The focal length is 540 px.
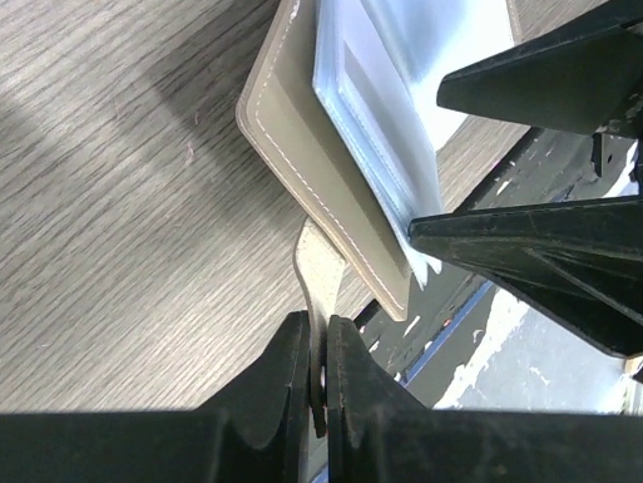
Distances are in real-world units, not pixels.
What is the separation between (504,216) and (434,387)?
0.629ft

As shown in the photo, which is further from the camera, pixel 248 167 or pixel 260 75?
pixel 248 167

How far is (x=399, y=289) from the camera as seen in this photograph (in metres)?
0.184

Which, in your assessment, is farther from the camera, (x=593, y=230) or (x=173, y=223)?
(x=173, y=223)

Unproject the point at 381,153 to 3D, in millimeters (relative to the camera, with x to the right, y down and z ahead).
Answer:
(17, -25, 154)

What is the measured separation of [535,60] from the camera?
175mm

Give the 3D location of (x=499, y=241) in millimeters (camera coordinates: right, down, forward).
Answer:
(51, 0, 154)

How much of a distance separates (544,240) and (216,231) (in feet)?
0.333

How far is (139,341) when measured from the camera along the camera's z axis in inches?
6.92

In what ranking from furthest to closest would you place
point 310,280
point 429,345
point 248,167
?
point 429,345 > point 248,167 > point 310,280

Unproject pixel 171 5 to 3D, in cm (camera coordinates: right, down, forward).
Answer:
(-4.0, -6.3, 14.6)

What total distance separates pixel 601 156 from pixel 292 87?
0.946ft

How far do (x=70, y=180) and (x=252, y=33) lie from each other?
0.068 m

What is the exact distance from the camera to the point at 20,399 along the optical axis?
0.508 ft

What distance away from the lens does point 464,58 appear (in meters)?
0.230

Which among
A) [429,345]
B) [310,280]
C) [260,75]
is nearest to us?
[260,75]

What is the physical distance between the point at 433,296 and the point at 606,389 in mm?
444

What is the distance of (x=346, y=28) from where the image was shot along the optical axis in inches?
5.94

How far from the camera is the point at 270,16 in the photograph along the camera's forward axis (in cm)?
16.7

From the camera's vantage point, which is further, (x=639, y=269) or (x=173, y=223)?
(x=173, y=223)

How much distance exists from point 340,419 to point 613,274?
0.112 metres

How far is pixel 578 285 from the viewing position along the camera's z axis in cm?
15.5

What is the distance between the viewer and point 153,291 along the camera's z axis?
0.173 m
